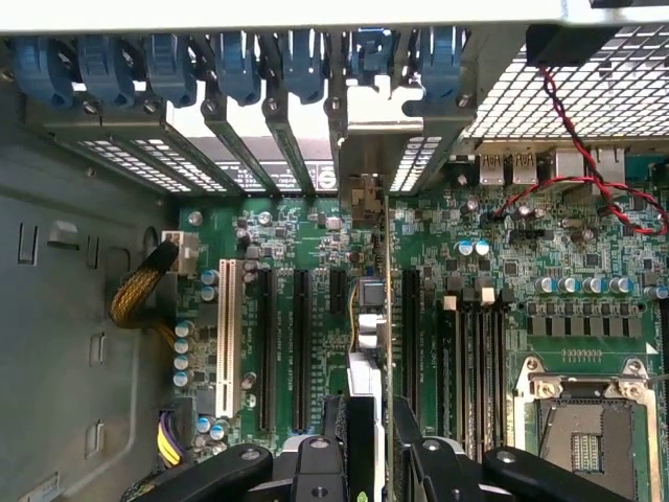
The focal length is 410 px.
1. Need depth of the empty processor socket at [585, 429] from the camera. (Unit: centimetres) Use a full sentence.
The distance between the lens and the empty processor socket at [585, 429] is 22.3 centimetres.
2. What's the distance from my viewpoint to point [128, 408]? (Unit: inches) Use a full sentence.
Point [128, 408] sits 8.0 inches from the camera.
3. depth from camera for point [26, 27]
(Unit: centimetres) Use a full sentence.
The camera sees point [26, 27] at a depth of 9.4 centimetres.
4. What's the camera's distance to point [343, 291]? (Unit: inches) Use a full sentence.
Along the camera's viewing axis, point [343, 291] is 9.1 inches out.
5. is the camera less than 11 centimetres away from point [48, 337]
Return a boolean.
false
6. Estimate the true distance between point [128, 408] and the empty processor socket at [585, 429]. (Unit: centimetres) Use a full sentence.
The empty processor socket at [585, 429] lies at a distance from point [128, 408] of about 24.3 centimetres.
